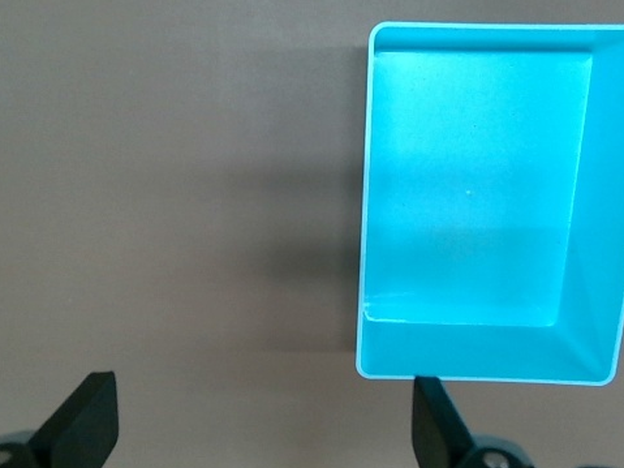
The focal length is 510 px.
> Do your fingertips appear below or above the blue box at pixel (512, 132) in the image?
below
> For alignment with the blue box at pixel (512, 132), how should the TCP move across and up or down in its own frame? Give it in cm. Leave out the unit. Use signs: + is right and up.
(+22.9, +9.3)
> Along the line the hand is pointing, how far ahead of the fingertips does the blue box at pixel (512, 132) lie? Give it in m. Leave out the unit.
0.362
